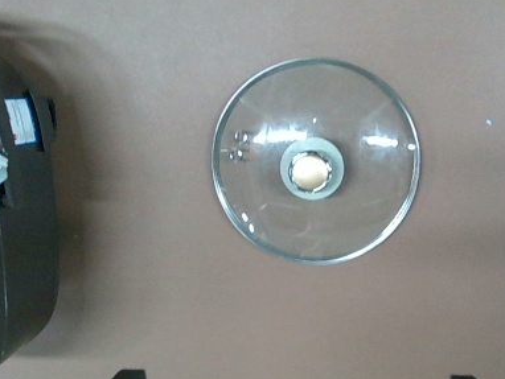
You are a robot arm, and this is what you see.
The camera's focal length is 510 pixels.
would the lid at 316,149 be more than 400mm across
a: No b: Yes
a
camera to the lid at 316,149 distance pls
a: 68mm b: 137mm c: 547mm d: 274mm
c
